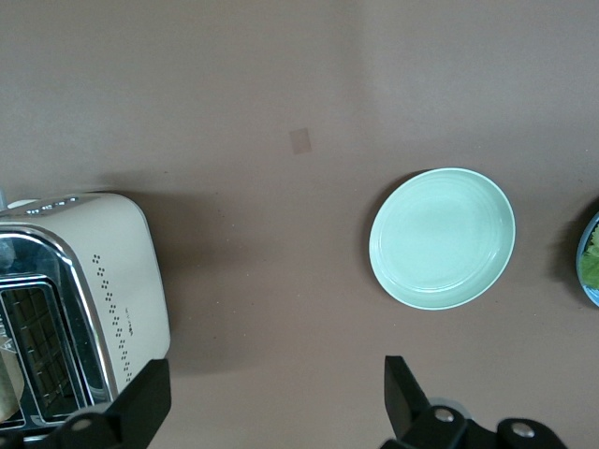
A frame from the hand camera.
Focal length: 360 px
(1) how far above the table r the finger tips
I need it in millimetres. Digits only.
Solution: 332
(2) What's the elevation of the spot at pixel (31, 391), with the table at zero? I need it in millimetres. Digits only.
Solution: 180
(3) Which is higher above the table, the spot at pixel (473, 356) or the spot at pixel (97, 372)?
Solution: spot at pixel (97, 372)
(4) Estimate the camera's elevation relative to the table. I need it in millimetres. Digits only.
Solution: 473
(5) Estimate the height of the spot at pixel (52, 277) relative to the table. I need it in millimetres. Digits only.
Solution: 183
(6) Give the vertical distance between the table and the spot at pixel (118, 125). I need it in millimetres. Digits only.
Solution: 0
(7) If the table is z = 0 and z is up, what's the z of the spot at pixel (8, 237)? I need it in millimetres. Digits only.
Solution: 183
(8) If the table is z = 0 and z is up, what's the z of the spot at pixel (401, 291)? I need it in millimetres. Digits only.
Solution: 17
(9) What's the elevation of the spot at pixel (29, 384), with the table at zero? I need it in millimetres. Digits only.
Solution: 181
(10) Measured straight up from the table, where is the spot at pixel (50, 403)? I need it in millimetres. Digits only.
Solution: 169
